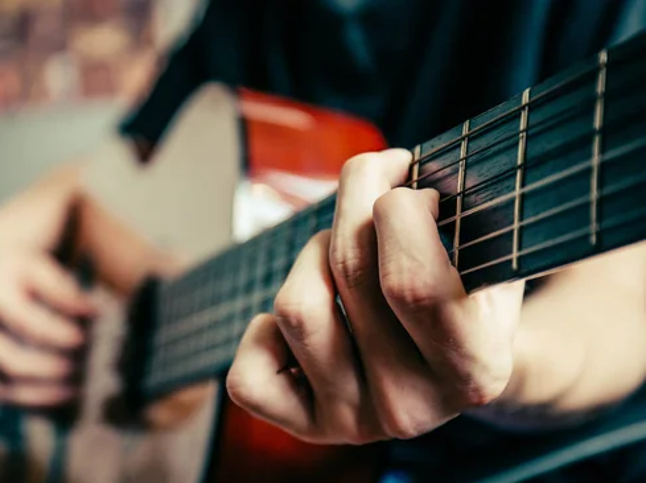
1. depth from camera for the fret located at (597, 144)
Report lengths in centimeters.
The depth of the fret located at (597, 144) is 25.5 cm.
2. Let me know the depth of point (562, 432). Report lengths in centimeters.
In camera coordinates, point (562, 432) has a depth of 37.8 cm.
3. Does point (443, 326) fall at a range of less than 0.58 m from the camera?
yes
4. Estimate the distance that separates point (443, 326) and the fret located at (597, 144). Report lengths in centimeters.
The Euclidean distance from point (443, 326) to the fret located at (597, 144) measures 6.1 cm.
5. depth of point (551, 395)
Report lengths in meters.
Looking through the camera, point (551, 395) is about 0.354 m away.
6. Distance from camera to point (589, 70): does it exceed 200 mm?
yes
